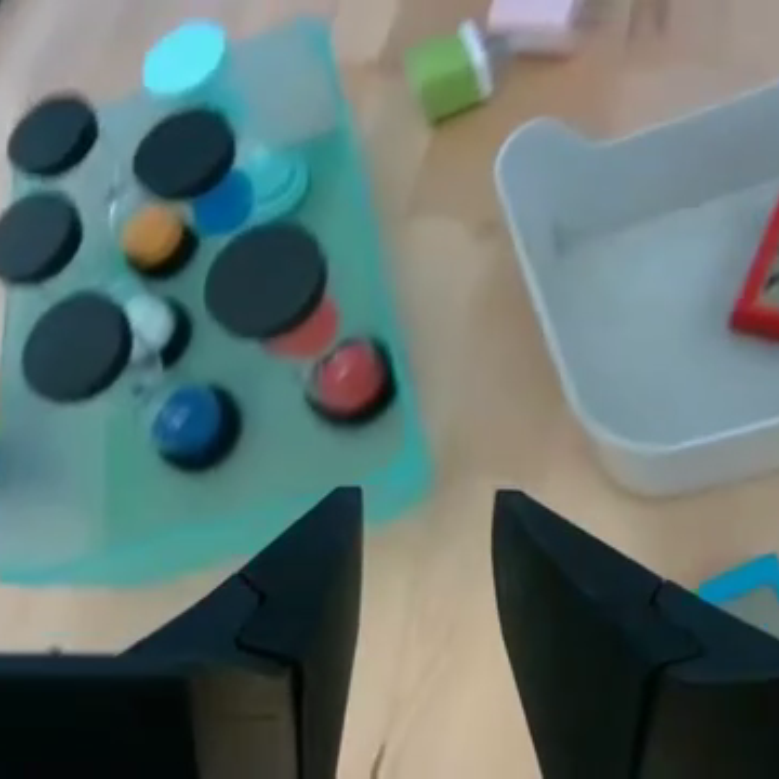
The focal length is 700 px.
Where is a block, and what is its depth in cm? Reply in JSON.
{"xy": [446, 63], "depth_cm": 36.1}
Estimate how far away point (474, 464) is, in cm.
30.3
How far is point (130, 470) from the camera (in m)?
0.36
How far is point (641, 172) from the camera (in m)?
0.29
